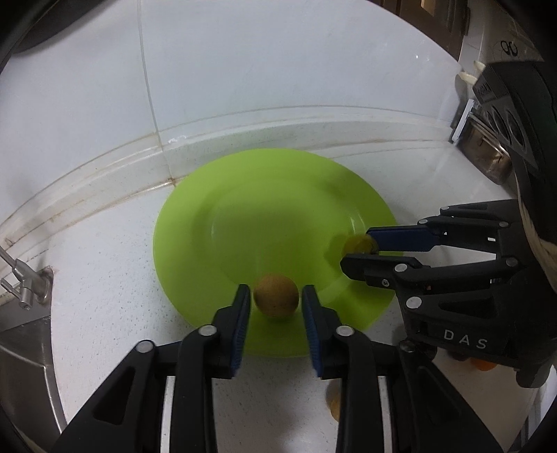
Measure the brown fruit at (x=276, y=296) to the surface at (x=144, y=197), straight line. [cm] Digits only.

20.1

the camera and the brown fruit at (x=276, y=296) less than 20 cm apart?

Yes.

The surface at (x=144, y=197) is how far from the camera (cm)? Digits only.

21.5

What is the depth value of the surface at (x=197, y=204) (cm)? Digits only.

19.0

